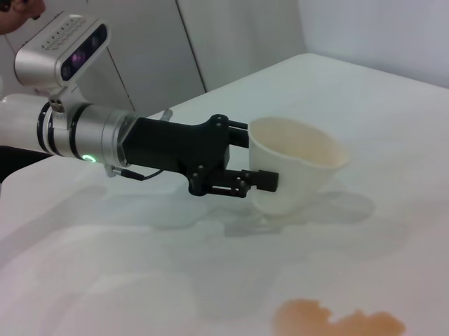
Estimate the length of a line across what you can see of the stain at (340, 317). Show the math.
Real size ≈ 8.8 cm
Endpoints: (274, 317), (396, 317)
Size in pixels = 396 − 274 = 122 px
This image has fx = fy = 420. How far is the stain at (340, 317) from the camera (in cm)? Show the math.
Distance = focal length × real size / size in pixels = 420 × 8.8 / 122 = 30.3 cm
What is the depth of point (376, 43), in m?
0.655
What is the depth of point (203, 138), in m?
0.374
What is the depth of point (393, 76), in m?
0.648
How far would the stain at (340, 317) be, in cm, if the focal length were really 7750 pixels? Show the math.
Distance = focal length × real size / size in pixels = 7750 × 8.8 / 122 = 559.0 cm
